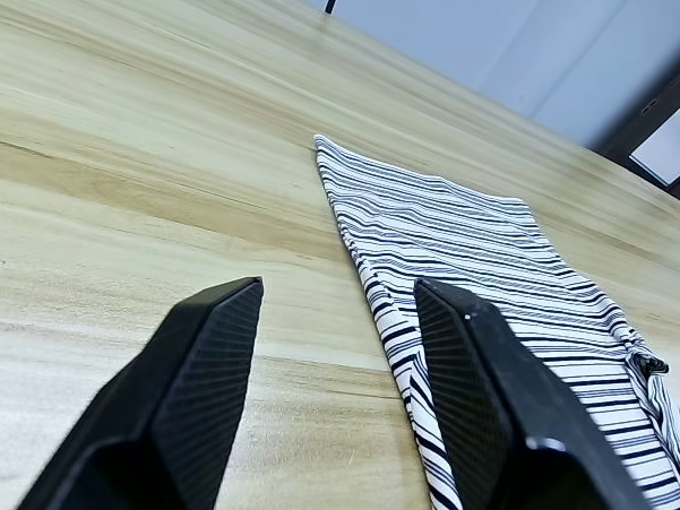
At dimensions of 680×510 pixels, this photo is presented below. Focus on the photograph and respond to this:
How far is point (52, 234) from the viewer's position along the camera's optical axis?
0.168m

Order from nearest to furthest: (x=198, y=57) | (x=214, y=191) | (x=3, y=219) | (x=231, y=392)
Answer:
(x=231, y=392) → (x=3, y=219) → (x=214, y=191) → (x=198, y=57)

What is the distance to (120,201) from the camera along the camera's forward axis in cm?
19.8

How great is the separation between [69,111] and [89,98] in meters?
0.021

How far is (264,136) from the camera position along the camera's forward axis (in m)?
0.306

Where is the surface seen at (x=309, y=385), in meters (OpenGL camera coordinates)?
(-0.015, -0.065, -0.168)

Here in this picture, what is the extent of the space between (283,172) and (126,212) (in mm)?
122

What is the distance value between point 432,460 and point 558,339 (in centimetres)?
17.9

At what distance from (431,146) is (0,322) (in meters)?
0.447

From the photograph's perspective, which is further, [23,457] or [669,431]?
[669,431]

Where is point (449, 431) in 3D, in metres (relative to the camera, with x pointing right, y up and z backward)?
(0.024, -0.038, -0.072)

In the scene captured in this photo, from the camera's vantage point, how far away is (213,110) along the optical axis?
30.0 centimetres

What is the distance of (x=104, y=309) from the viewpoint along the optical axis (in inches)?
6.08

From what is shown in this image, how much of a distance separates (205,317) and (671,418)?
14.54 inches

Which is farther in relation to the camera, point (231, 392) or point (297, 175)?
point (297, 175)

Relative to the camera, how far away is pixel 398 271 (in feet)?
0.830

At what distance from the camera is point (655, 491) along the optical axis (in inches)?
8.09

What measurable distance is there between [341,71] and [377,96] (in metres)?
0.063

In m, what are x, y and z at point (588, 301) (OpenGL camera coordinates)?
(0.259, -0.048, -0.349)

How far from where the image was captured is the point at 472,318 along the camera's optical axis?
0.068 meters

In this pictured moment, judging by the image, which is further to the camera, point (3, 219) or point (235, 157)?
point (235, 157)

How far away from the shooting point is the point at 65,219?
176 mm

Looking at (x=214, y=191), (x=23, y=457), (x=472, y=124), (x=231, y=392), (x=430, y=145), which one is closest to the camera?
(x=231, y=392)
